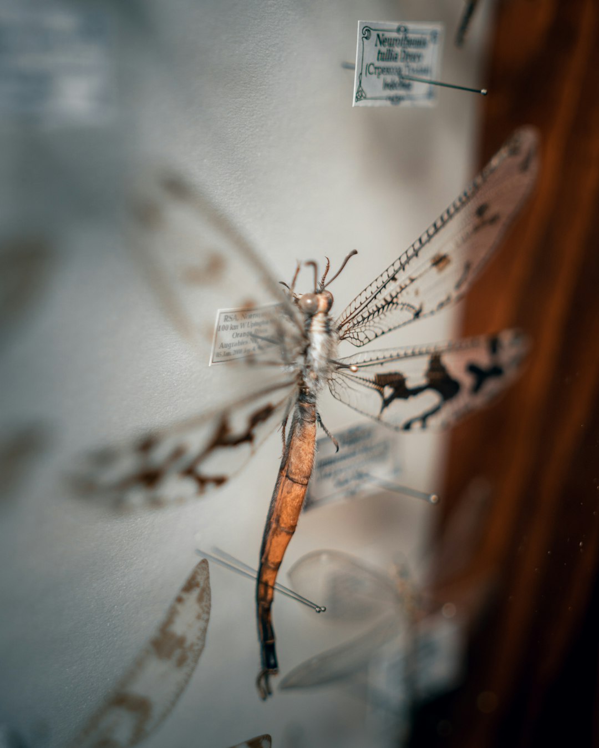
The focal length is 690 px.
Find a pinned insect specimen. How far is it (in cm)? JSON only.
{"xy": [310, 351], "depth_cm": 12.6}
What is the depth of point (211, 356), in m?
0.12
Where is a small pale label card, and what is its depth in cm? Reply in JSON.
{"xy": [396, 64], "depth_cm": 12.6}
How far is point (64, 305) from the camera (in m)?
0.11
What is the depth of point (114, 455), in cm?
11.5
